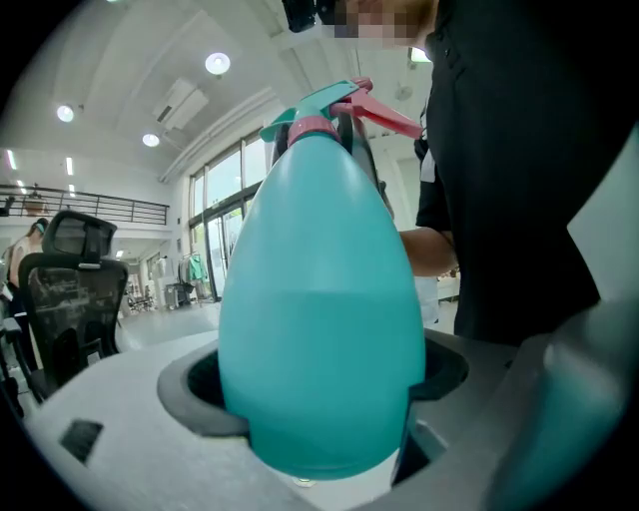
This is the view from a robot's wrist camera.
Question: How much distance separates the camera from point (x=246, y=184)?
Answer: 3.53 meters.

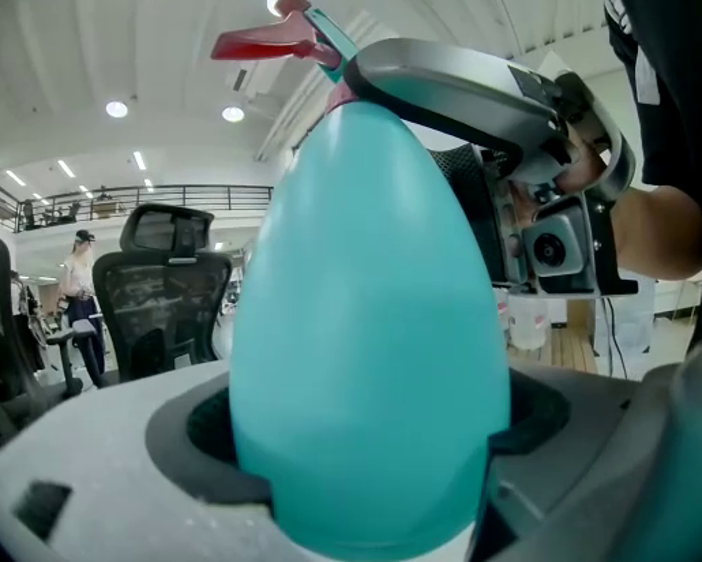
Question: How much distance separates the camera from point (x=304, y=82)?
Answer: 3.12 meters.

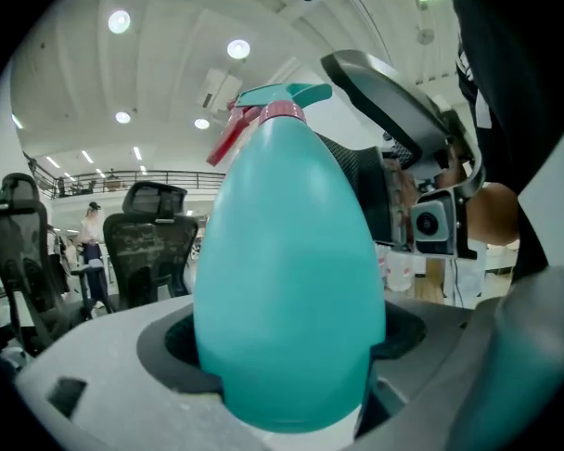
Question: How much distance separates the camera from point (x=174, y=227)?
Answer: 0.62 meters.

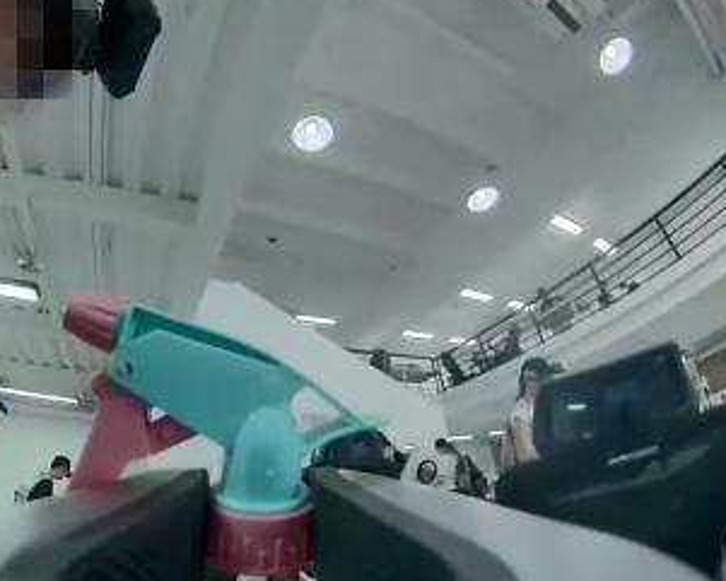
Question: How much distance separates the camera from point (x=527, y=47)?
Answer: 3.98 meters.

